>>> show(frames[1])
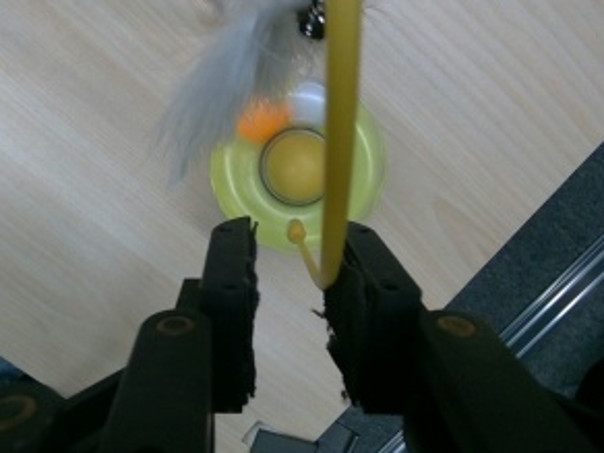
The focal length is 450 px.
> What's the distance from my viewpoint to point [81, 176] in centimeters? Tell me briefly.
Point [81, 176] sits about 24.8 cm away.
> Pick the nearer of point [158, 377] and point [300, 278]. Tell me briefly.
The closer one is point [158, 377].
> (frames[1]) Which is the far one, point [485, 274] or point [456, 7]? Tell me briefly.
My answer is point [485, 274].
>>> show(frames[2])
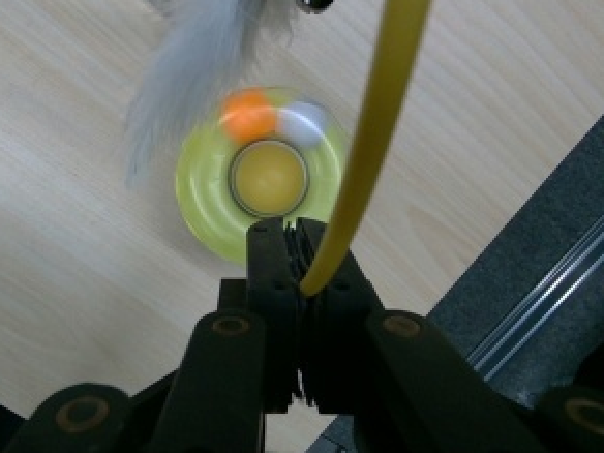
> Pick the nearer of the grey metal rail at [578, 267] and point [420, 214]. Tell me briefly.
Point [420, 214] is the nearer one.
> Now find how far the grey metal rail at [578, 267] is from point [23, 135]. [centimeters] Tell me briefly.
Approximately 116.3 cm.
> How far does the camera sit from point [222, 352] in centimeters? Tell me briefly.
Maybe 6.5 cm.
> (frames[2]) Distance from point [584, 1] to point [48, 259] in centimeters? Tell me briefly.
About 34.3 cm.
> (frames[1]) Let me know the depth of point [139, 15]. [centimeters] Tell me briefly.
23.5 cm.
